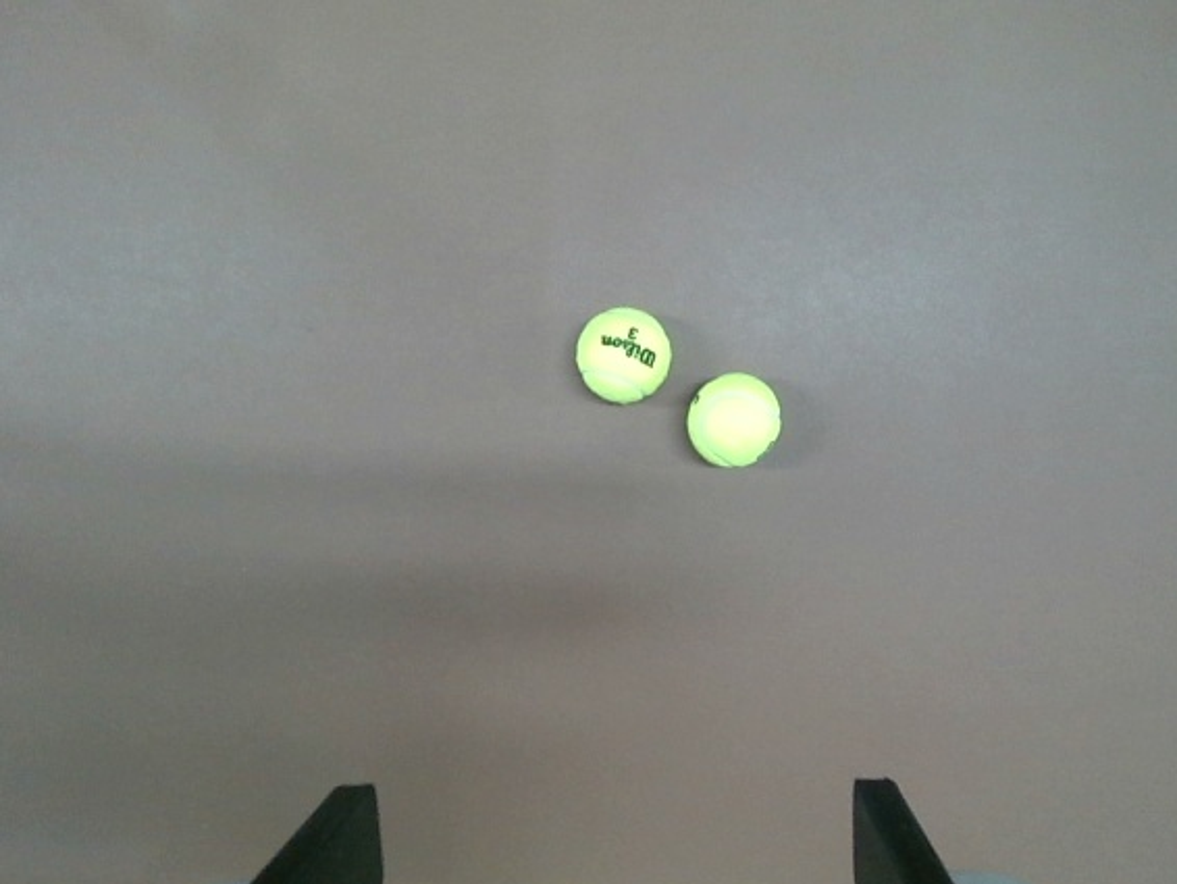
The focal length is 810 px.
1. Please work out how wide the plain ball at pixel column 733, row 421 is. [cm] Digits only.
6.6
2. Can you estimate how wide the printed ball at pixel column 622, row 352 actually is? [cm] Digits only.
6.9
3. How far is the printed ball at pixel column 622, row 352 to the plain ball at pixel column 733, row 421? [cm] Digits only.
9.0
4. How much distance separates the camera from the printed ball at pixel column 622, row 352? [cm] Digits only.
55.9
